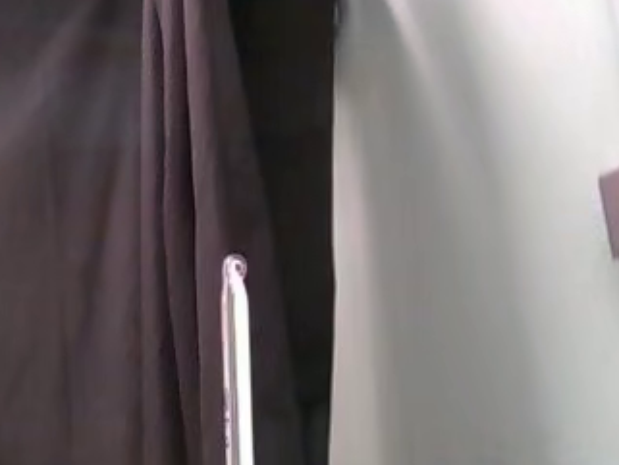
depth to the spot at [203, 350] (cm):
94.5
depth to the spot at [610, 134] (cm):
86.5
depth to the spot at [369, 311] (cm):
131.2
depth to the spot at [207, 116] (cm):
101.2
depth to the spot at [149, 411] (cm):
102.3
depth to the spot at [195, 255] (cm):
101.1
